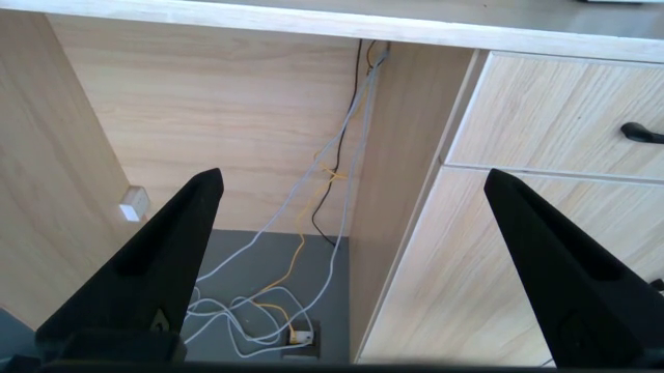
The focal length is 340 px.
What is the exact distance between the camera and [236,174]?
3.693ft

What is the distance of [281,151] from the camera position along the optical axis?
1.054 m

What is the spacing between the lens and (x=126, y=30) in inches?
31.72

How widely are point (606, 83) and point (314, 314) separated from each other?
101.7 centimetres

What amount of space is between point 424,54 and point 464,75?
15.9cm

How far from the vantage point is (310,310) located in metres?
1.159

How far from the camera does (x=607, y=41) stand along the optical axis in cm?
29.3

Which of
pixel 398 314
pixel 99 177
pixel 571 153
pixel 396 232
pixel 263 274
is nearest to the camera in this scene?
pixel 571 153

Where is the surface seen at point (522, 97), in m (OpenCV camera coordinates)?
(0.182, -0.095, 0.340)

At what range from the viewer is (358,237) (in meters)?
1.032

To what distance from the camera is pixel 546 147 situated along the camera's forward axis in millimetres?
379

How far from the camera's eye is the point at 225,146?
1045mm

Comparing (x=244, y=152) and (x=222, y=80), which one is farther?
(x=244, y=152)

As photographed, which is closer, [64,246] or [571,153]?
[571,153]

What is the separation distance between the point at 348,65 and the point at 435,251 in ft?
1.724

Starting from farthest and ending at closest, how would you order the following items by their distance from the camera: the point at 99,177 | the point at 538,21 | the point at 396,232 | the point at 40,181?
the point at 99,177 > the point at 40,181 > the point at 396,232 > the point at 538,21

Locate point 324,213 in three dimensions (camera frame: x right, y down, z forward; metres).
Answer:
(-0.038, 0.069, 1.241)

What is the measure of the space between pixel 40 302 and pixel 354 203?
89.4cm

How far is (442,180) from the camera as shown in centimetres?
43.1

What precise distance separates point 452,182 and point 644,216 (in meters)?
0.248

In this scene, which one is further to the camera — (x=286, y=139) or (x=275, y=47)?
(x=286, y=139)

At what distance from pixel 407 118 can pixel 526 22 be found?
27.2 centimetres

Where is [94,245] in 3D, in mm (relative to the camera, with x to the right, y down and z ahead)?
(-709, 147, 1020)
